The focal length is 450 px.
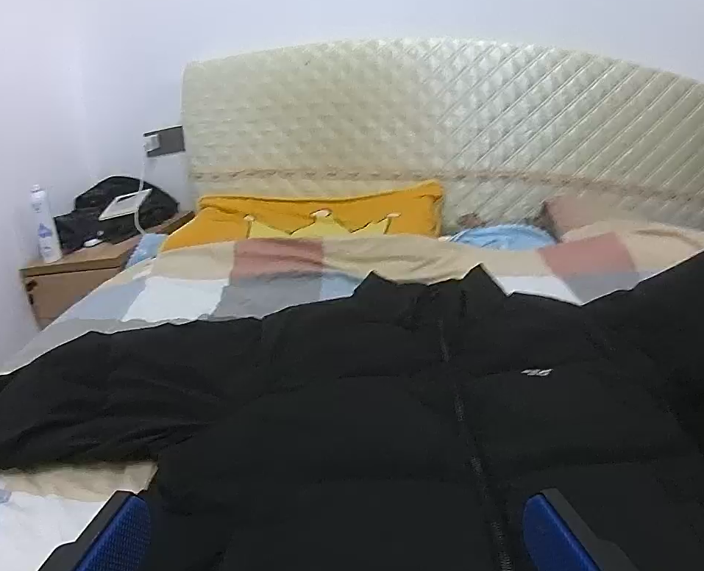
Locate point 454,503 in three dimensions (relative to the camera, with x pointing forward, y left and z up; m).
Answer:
(0.306, -0.079, -0.162)

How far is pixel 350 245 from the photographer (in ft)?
2.839

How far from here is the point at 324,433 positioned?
1.280 feet

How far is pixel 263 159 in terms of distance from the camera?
118.3cm

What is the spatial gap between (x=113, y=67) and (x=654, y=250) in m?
1.614

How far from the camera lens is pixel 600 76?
3.153 feet

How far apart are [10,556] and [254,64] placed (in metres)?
1.194

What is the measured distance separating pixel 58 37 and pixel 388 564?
1684mm

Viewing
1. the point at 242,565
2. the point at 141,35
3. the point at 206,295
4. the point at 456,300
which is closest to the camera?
the point at 242,565

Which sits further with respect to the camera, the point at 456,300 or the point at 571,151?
the point at 571,151

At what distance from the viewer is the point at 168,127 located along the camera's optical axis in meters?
1.315

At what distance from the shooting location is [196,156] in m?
1.214

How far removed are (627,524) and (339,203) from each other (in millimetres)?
925

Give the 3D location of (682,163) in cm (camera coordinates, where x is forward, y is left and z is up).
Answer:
(97.2, -89.7, 38.0)

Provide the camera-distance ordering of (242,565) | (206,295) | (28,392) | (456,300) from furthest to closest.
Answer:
(206,295)
(456,300)
(28,392)
(242,565)

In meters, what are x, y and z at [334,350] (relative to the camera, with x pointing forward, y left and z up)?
(0.523, 0.021, -0.076)

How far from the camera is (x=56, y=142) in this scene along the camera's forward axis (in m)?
1.212

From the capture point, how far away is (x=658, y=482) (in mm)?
297

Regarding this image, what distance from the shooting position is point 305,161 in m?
1.169

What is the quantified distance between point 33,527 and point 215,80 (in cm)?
115.8

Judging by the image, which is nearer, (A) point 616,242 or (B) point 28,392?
(B) point 28,392

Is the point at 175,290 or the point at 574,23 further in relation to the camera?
the point at 574,23

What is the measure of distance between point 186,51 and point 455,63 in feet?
2.576
